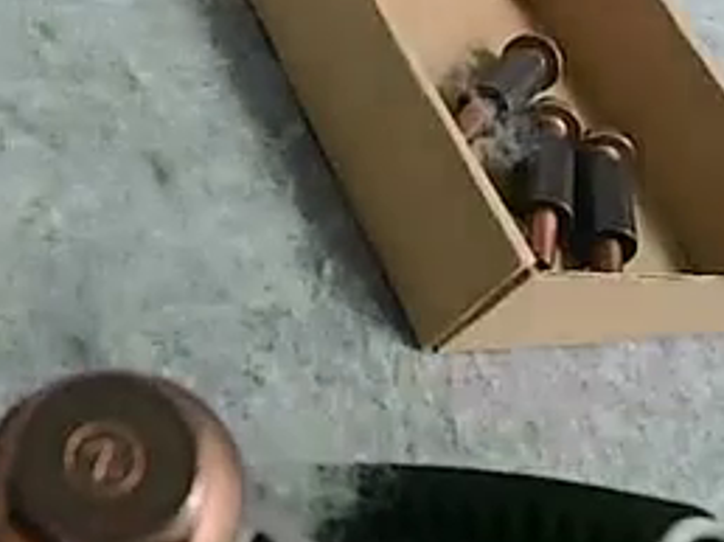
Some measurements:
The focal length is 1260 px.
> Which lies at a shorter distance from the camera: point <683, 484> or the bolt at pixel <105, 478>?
The bolt at pixel <105, 478>
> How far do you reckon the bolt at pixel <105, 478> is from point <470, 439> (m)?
About 0.21 metres
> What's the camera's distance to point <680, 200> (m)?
About 0.43 metres
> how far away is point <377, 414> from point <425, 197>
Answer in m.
About 0.06 metres
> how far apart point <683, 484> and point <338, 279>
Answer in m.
About 0.11 metres
